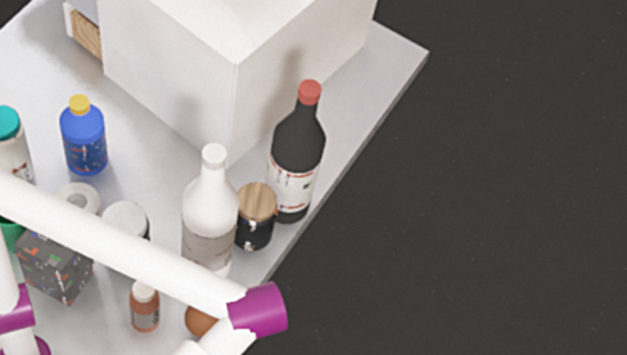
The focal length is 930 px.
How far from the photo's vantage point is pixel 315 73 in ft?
5.084

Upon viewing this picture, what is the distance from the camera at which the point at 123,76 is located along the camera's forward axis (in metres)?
1.514

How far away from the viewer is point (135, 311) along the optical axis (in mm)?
1269

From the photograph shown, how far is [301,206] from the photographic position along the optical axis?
4.640ft

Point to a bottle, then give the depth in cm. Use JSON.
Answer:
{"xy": [144, 308], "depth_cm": 125.9}

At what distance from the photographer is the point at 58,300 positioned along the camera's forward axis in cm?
133.1

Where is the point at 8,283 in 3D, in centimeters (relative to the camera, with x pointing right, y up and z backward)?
(-35.5, -12.3, -106.1)

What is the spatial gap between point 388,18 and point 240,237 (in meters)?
1.296

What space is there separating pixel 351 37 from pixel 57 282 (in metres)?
0.647

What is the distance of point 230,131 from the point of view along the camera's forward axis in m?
1.403

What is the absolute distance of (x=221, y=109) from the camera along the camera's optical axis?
137.0 centimetres

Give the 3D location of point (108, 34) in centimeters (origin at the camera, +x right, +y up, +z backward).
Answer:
(-32.1, 22.4, -145.4)

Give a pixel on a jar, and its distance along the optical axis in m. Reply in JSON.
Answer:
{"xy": [255, 216], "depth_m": 1.330}

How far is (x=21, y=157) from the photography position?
1.361 m
